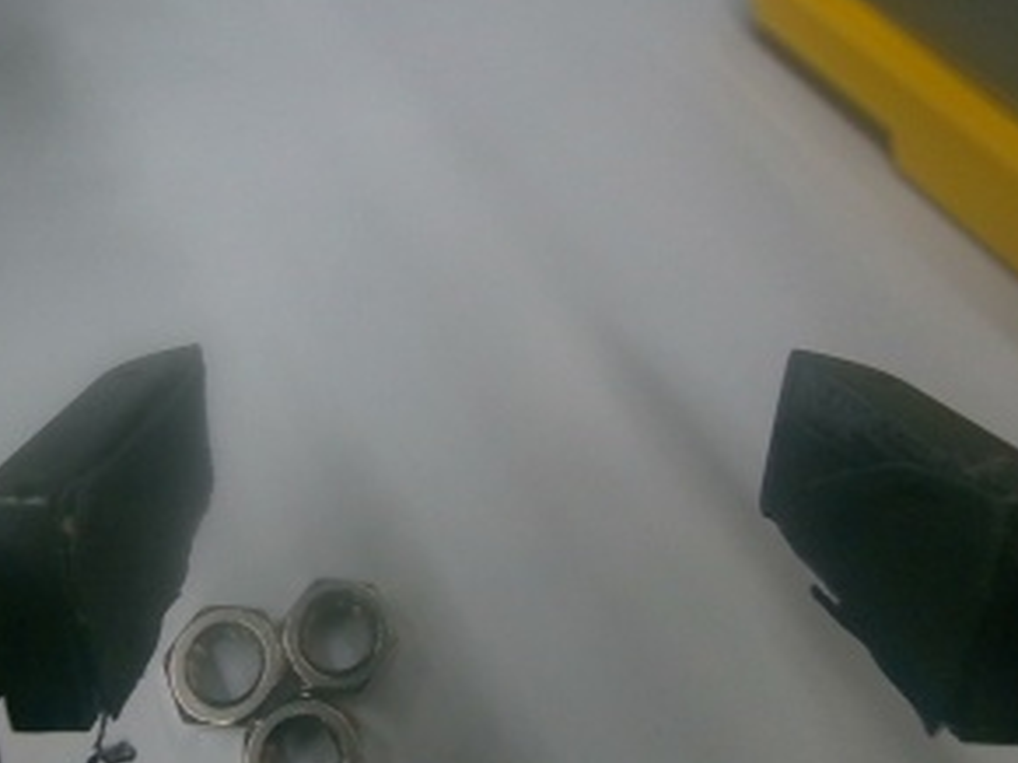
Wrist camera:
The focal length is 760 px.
how wide is the smaller nut at 337,610, more than 1 centimetre? Answer yes or no. Answer: Yes.
Along the viewing direction, how far away is the hex nut at 306,708 in cm? No need to be exact. Answer: 14
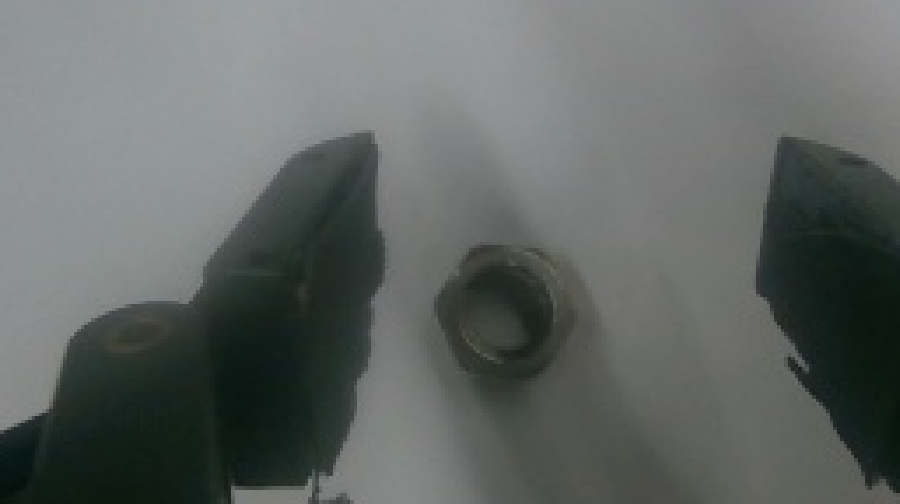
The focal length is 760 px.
Along the viewing direction, how far away is the small metal nut at 520,281 in cm? No need to be exact. Answer: 13
